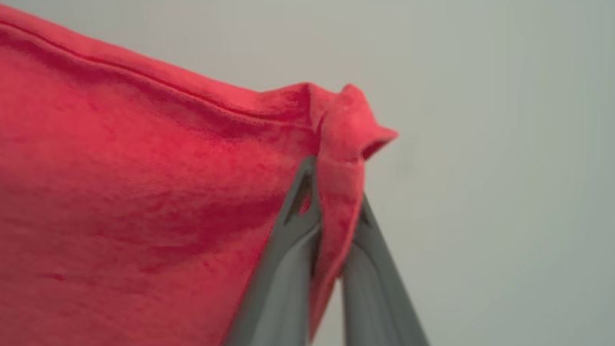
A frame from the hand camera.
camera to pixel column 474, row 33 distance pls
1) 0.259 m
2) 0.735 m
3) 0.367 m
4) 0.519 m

1

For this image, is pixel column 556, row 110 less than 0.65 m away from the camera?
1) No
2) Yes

2

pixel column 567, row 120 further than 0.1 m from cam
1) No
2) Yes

2

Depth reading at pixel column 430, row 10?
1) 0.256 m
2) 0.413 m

1

